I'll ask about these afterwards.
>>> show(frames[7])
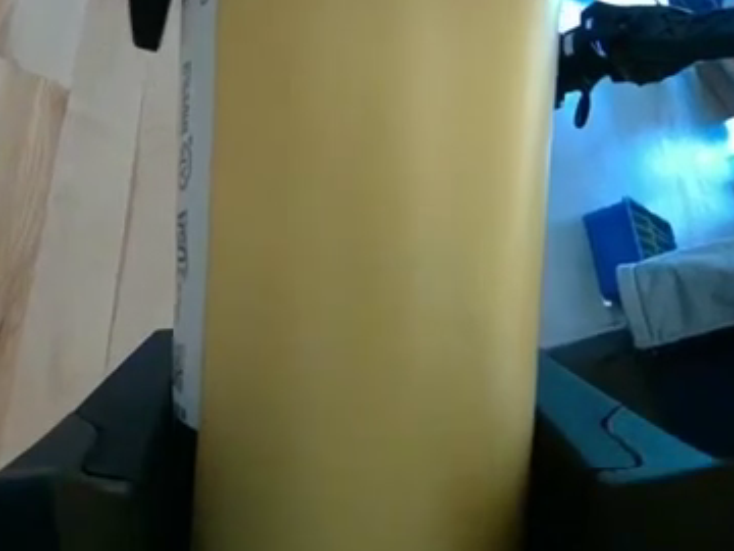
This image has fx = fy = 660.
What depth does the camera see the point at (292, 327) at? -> Roughly 6.7 centimeters.
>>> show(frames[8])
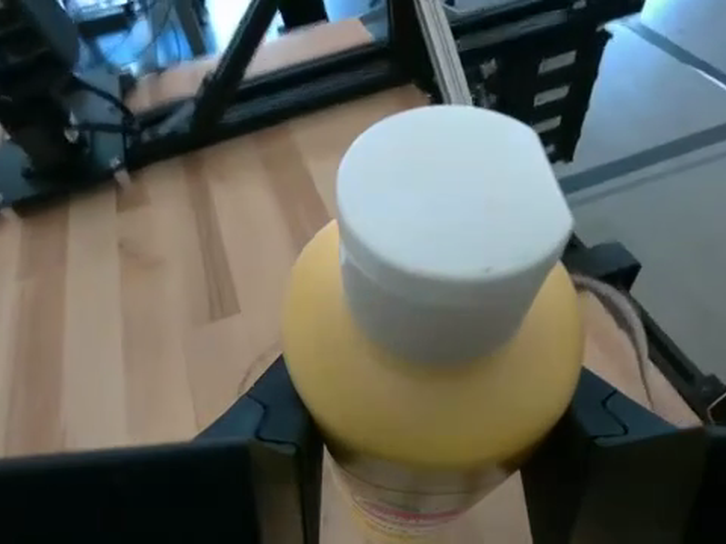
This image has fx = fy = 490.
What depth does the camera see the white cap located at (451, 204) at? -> About 5.4 centimeters.
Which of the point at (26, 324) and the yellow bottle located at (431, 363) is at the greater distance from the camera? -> The point at (26, 324) is the farther one.
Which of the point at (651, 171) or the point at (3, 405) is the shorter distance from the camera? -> the point at (3, 405)
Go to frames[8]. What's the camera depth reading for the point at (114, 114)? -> The point at (114, 114) sits about 49.5 centimeters away.
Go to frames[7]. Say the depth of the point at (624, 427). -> Around 7.5 centimeters.
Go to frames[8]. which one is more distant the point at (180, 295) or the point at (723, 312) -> The point at (723, 312), by depth.
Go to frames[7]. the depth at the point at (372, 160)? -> It's 6.7 centimeters away.
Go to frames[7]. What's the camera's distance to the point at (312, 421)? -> 6.7 centimeters from the camera.
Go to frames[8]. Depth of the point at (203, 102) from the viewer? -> 46.5 centimeters or so.
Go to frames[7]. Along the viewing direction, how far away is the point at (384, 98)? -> 6.6 centimeters, roughly.
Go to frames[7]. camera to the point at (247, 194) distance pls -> It's 6.8 centimeters away.
